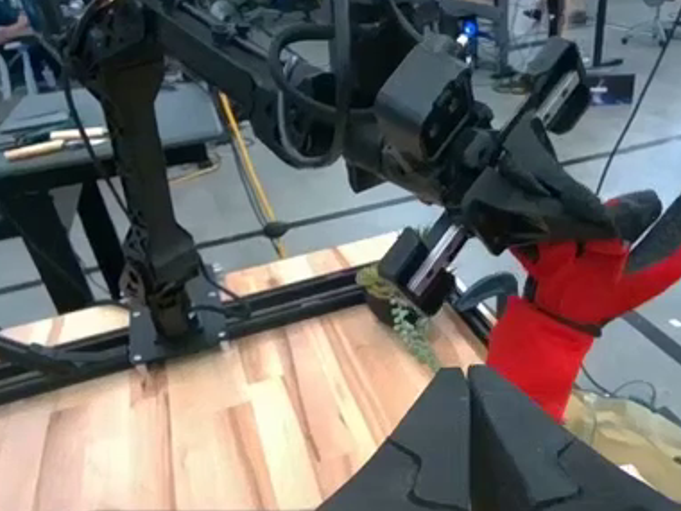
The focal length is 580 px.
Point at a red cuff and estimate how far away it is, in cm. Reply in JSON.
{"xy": [540, 350], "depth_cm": 37.6}
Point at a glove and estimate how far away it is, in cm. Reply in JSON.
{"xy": [595, 278], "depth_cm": 34.5}
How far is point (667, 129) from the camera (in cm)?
378.6
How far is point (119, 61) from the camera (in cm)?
52.6
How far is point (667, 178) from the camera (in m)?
3.188
